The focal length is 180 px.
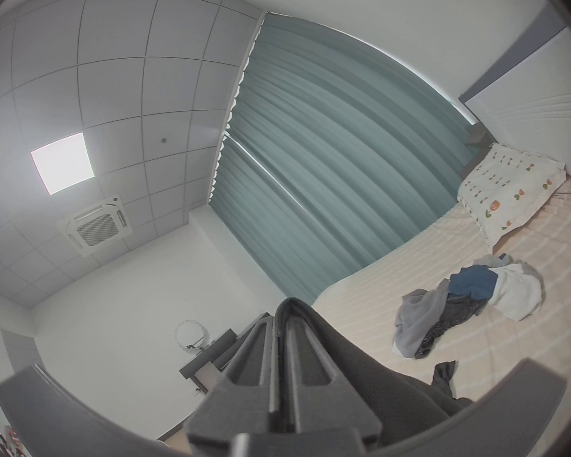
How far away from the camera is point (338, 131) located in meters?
1.48

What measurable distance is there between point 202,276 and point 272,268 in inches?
51.48

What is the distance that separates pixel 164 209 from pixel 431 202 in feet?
11.64

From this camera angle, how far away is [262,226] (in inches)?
107.49

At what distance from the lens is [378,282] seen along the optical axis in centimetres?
109.2

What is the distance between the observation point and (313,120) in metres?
1.57

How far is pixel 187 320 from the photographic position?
2.50 metres

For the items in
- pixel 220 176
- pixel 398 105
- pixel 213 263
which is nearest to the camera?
pixel 398 105

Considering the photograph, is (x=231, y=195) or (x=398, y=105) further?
(x=231, y=195)

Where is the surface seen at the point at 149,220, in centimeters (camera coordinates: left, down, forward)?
(226.5, -12.6, 249.9)

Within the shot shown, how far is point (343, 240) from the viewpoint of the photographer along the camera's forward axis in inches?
76.65

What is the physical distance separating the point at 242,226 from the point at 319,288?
163.7 centimetres

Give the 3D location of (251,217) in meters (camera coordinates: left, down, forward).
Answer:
(0.550, -0.174, 2.802)

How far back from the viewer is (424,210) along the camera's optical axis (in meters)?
1.31

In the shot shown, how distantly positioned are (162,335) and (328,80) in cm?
394.6

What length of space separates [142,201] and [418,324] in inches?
121.69

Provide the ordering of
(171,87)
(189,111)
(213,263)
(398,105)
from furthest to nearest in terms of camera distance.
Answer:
(213,263) > (189,111) > (171,87) > (398,105)

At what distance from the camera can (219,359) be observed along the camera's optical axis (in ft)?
6.89

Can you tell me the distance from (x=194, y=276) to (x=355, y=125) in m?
3.27

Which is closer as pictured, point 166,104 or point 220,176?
point 166,104

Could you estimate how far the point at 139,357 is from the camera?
184.0 cm

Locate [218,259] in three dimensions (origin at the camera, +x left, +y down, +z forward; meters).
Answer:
(1.227, 0.573, 3.125)

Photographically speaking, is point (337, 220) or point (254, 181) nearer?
point (337, 220)
